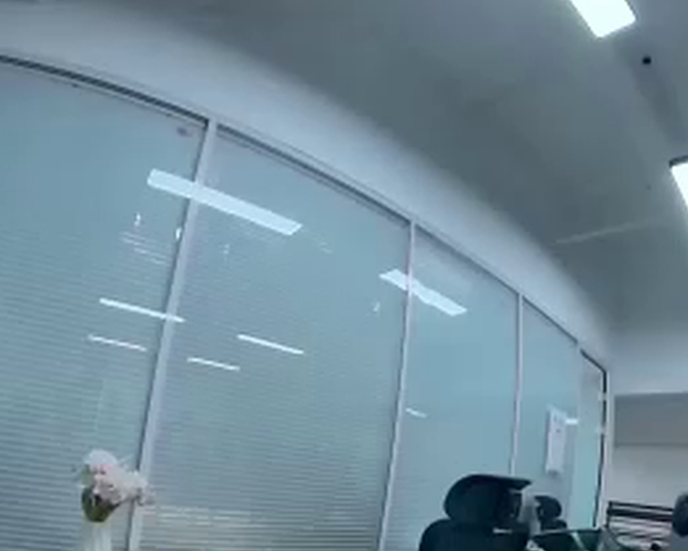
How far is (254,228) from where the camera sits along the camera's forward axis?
1.58 m

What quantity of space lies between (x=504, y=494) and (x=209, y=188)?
58.23 inches

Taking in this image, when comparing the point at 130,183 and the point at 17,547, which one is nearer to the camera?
the point at 17,547

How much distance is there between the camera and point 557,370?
2999mm

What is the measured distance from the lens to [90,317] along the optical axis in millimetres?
1086

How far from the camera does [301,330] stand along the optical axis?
1560mm

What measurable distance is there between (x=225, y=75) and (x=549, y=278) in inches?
107.22

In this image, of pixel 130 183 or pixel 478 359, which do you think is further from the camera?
pixel 478 359

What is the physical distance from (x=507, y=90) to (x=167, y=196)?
233.2cm

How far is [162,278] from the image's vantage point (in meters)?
1.28

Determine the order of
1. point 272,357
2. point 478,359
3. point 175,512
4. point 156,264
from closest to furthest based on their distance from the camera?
point 175,512 < point 156,264 < point 272,357 < point 478,359

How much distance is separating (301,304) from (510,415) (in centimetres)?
162.2

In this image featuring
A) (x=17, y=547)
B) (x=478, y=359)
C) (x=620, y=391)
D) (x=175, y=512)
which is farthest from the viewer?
(x=620, y=391)

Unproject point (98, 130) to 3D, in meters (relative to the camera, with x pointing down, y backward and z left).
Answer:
(-0.579, -1.318, 0.832)

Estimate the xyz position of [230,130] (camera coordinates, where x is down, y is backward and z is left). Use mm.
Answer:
(-615, -1664, 439)

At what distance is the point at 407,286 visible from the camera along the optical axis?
204.5 centimetres

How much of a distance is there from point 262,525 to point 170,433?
0.49 metres

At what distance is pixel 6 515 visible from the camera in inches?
28.08

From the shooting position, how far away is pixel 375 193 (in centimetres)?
208.8

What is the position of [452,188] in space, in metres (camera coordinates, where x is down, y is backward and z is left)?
(-0.542, -2.600, -0.658)

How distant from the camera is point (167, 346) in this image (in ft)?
3.96

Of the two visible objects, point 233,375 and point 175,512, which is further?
point 233,375

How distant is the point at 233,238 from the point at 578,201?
3233mm
